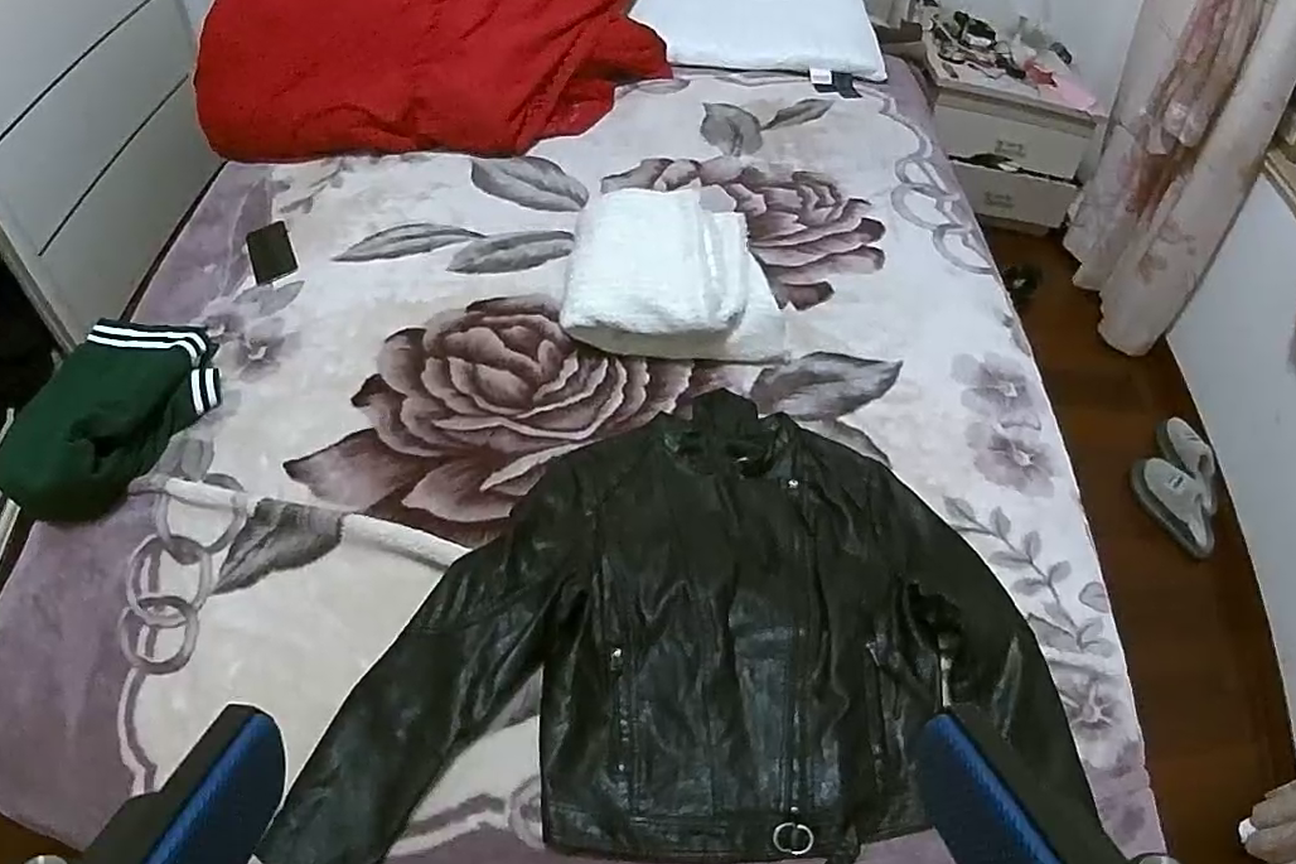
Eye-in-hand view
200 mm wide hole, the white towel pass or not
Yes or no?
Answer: no
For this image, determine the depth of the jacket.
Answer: It's 980 mm away.
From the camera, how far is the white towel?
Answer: 1264 mm or so.
